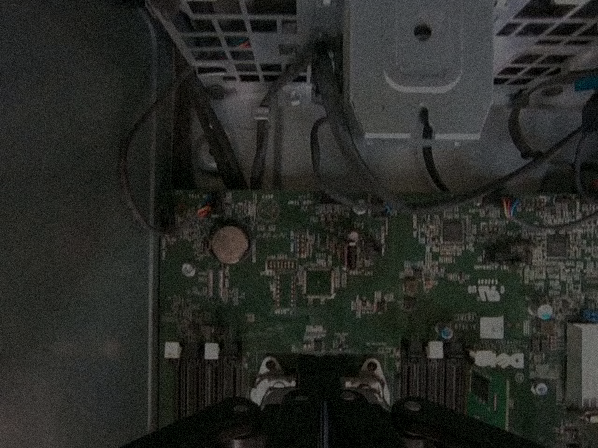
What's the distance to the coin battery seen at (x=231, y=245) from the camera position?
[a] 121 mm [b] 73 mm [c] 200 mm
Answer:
c
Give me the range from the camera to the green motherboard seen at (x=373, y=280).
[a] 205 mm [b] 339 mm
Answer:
a
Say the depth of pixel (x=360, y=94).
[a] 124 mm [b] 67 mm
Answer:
a
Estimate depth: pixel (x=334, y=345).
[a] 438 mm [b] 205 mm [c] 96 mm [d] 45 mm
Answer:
b
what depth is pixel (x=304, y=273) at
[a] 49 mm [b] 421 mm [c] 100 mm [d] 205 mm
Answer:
d
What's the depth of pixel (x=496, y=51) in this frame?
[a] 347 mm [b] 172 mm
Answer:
b
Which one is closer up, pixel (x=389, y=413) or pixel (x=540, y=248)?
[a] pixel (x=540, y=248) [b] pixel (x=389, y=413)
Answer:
b
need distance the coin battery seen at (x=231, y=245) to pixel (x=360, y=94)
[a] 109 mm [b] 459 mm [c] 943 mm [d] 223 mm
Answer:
a
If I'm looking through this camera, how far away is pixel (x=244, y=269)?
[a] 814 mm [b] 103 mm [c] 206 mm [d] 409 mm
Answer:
c
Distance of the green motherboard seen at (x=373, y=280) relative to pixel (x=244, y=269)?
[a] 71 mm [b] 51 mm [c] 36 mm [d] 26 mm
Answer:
a
